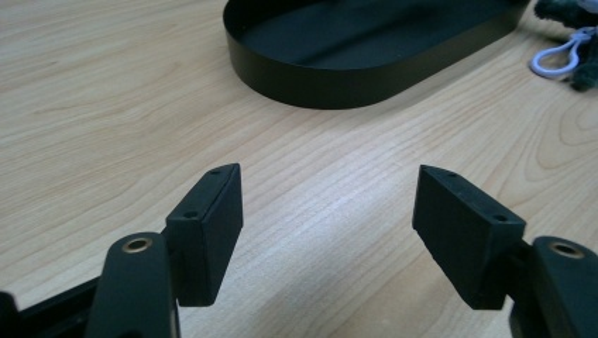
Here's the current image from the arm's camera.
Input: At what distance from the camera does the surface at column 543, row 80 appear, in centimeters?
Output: 22.5 cm
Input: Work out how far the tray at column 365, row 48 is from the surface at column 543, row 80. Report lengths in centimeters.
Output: 13.3 cm
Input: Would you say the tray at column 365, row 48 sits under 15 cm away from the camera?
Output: no
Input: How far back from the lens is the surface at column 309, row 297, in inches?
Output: 5.0 in
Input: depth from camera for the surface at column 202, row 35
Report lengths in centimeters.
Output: 26.3 cm
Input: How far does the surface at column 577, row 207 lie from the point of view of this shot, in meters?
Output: 0.155 m
